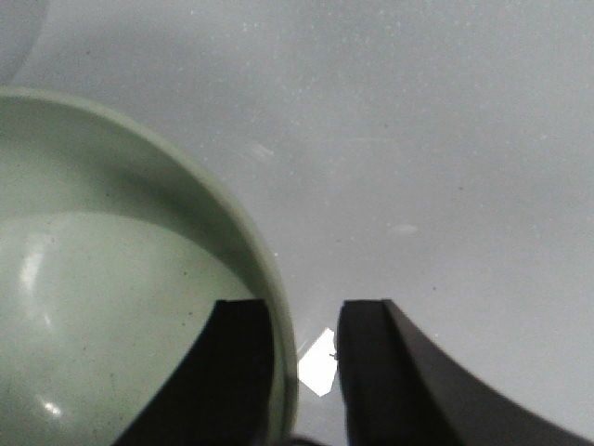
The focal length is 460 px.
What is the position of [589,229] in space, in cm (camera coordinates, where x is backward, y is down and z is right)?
(-14.9, 0.5, 9.6)

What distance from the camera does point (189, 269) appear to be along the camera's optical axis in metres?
0.157

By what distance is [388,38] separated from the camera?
0.493 ft

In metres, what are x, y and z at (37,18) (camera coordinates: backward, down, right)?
(-0.163, -0.069, -0.091)

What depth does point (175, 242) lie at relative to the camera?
15.6 cm

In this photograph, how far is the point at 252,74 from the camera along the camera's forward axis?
15.7cm

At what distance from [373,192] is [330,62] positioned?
0.151 feet

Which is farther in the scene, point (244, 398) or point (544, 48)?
point (544, 48)

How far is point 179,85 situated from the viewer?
0.160m

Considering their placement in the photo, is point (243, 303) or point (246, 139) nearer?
point (243, 303)

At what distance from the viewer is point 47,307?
16.2cm

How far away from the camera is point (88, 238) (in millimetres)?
158

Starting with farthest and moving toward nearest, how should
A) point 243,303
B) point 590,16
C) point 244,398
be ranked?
point 590,16, point 243,303, point 244,398

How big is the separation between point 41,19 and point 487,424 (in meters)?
0.182

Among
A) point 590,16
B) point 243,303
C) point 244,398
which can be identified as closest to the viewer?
point 244,398

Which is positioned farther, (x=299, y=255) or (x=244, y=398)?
(x=299, y=255)

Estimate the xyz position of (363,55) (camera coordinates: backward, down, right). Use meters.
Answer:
(-0.152, -0.052, 0.023)

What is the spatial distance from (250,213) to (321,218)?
2.5cm

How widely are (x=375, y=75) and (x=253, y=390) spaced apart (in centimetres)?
11.1

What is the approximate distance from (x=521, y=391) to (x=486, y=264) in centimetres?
4.6

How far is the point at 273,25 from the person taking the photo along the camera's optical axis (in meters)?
0.154

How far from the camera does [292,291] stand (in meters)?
0.163

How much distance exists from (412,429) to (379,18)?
0.410 ft
